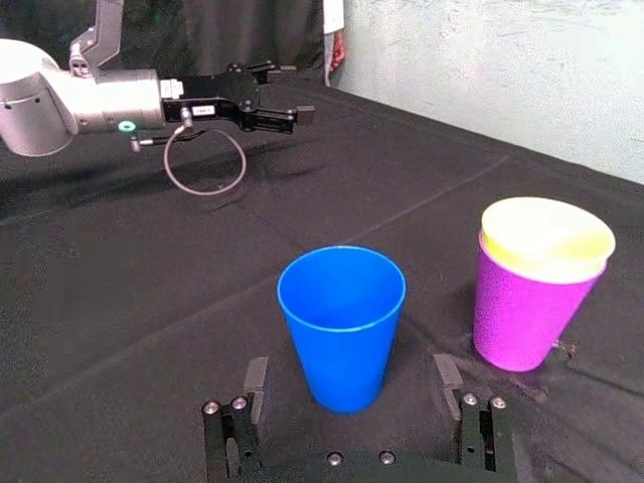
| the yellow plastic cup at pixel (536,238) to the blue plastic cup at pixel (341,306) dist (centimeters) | 11.6 |
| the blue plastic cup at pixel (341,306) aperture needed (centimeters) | 5.5 |
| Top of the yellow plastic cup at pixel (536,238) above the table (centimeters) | 9.5 |
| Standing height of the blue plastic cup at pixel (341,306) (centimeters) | 8.4 |
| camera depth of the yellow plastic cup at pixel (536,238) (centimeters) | 21.2 |
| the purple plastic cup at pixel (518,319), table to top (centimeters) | 7.8 |
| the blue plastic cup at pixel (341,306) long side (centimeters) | 9.2 |
